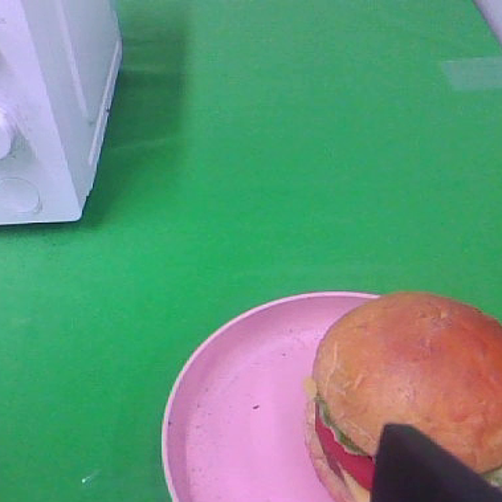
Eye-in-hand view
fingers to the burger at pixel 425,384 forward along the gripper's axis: 13.9 cm
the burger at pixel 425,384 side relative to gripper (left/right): right
